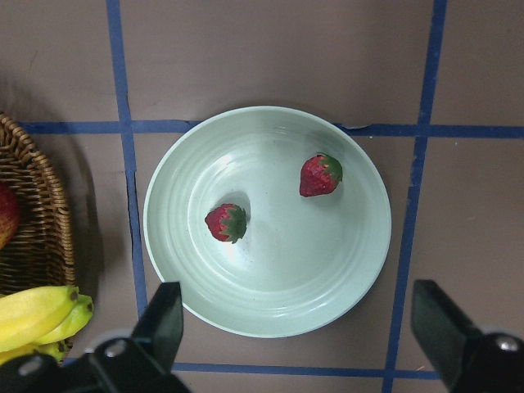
width of the plate in scene - 196 millimetres
the wicker basket distance from lens - 324 millimetres
the plate at (344, 278) to the wicker basket at (40, 214) dist - 265 millimetres
